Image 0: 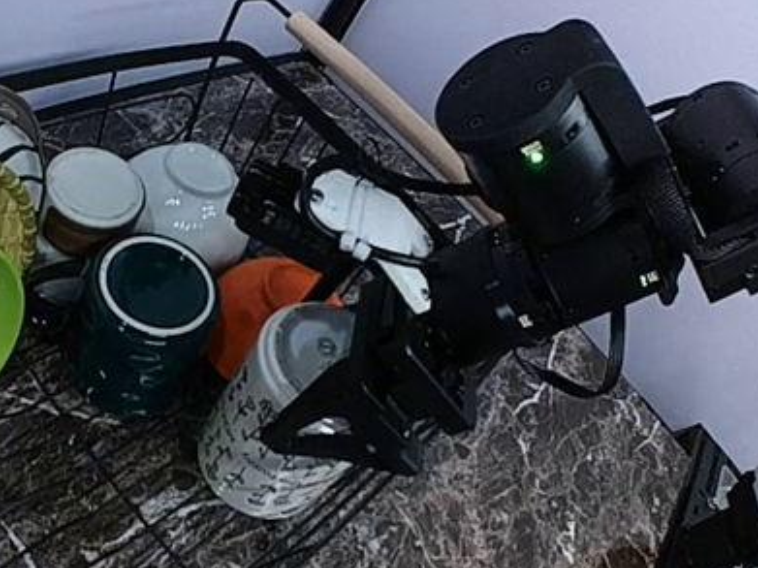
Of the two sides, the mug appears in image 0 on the left.
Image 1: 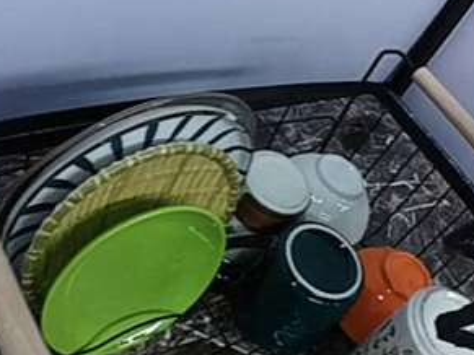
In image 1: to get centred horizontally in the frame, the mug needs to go left.
